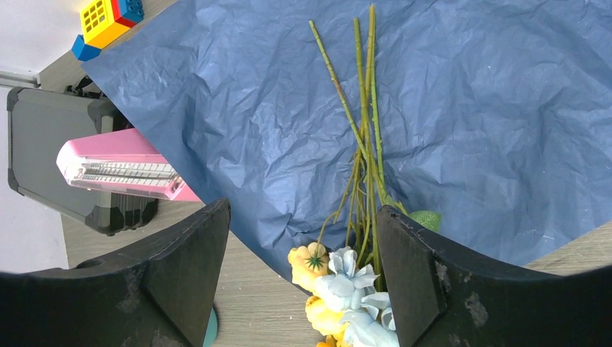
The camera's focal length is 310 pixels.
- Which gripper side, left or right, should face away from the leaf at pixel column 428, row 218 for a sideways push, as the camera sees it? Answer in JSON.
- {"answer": "left"}
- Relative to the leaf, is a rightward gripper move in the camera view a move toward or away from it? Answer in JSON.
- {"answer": "toward"}
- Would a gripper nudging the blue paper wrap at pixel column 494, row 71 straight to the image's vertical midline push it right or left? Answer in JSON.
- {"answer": "left"}
